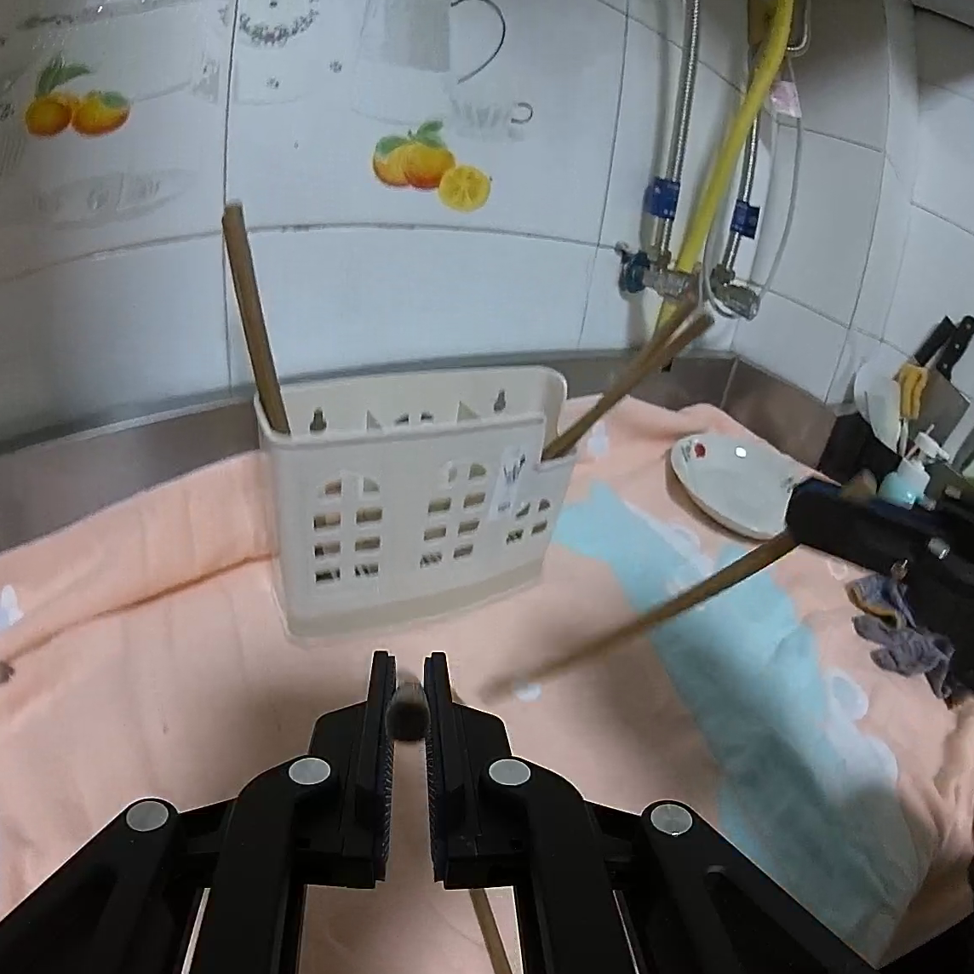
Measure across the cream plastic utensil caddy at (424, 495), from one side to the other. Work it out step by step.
Actual span ~ 15.2 cm
Opposite edges: (408, 374), (440, 615)
Span in pixels = sqrt((440 - 408)**2 + (615 - 374)**2) = 243 px
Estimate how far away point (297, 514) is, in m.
0.256
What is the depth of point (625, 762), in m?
0.260
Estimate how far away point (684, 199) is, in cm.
40.7
